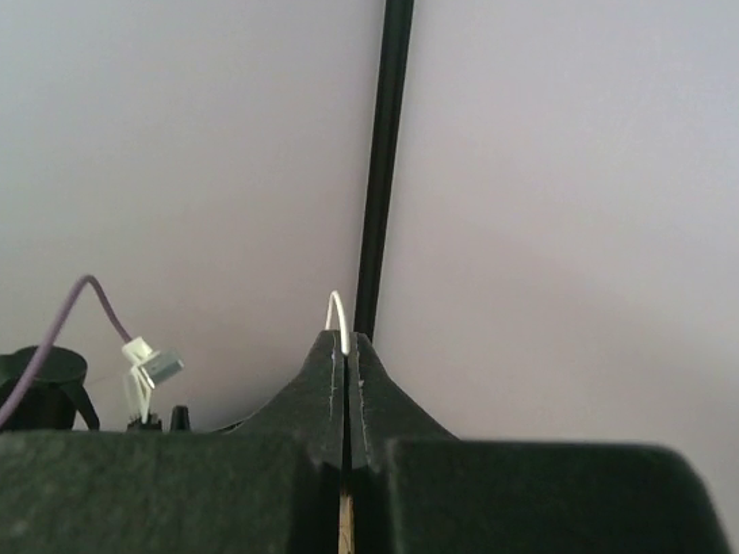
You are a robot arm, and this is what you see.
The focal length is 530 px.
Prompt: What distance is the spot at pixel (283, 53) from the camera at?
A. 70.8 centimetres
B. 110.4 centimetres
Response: A

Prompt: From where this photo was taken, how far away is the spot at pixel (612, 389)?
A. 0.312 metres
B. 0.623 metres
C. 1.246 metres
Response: B

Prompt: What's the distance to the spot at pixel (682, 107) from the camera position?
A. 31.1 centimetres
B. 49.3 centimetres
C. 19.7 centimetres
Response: B

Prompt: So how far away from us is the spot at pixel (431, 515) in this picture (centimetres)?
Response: 3.0 centimetres

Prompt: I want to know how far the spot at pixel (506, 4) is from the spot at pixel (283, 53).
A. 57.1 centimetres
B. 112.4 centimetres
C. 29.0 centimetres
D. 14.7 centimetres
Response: C

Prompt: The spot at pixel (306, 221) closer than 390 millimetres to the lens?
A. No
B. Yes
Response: A

